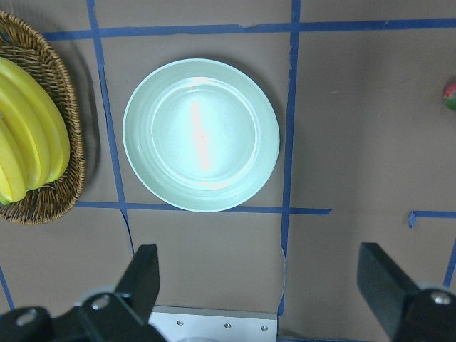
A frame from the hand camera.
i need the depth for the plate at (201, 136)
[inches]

16.9 inches

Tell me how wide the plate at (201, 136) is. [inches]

7.7 inches

